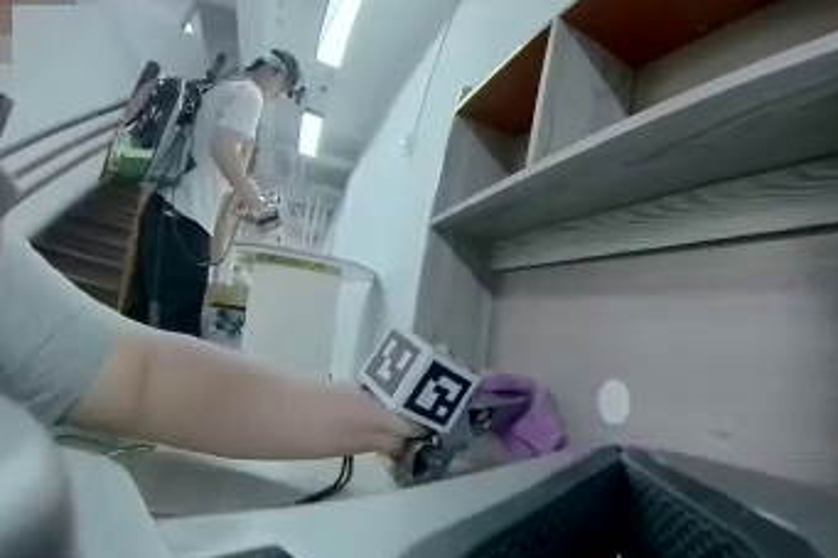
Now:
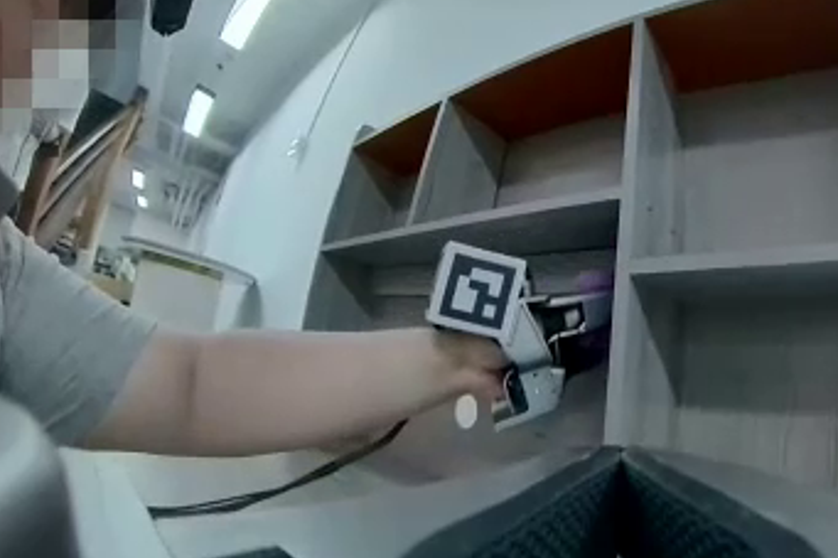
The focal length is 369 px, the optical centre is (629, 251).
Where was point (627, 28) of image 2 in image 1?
out of view
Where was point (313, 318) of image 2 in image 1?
[424, 301]
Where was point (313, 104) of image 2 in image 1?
[415, 102]
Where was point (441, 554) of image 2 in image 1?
on the gripper
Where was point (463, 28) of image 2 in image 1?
out of view
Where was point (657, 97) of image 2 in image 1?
out of view
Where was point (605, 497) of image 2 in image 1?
on the gripper
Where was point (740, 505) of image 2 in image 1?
on the gripper
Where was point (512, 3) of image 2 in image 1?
out of view
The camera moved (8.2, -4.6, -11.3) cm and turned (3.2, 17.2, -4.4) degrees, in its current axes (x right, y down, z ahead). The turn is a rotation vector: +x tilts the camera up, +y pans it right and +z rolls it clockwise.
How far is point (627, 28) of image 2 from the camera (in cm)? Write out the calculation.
In image 1: out of view, so can't triangulate
Estimated depth: about 37.9 cm
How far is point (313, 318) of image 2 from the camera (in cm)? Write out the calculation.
In image 1: (424, 301)
Lens distortion: too large to triangulate
Estimated depth: about 53.4 cm
